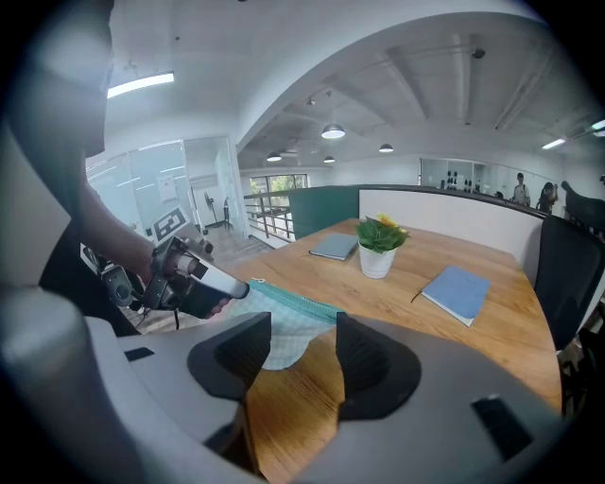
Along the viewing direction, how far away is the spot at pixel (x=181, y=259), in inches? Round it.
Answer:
7
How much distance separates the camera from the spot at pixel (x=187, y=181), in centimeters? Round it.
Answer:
222
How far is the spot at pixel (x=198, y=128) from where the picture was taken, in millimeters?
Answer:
1928
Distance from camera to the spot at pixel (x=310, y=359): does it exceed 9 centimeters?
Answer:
Yes.
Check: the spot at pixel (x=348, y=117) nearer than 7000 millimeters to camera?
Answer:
Yes.
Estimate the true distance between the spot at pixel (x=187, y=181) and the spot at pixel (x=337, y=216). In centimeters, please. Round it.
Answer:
295
